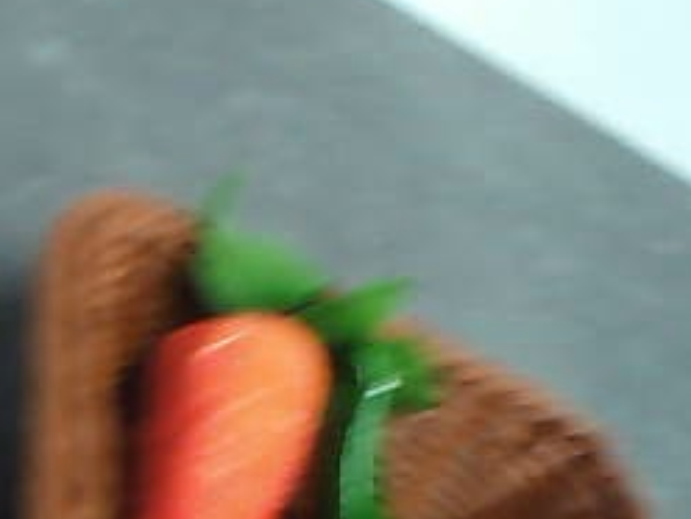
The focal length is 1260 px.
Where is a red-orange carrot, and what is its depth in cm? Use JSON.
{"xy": [238, 383], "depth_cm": 29.1}
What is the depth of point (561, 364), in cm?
57.5
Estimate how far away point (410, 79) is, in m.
0.730
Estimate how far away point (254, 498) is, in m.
0.285
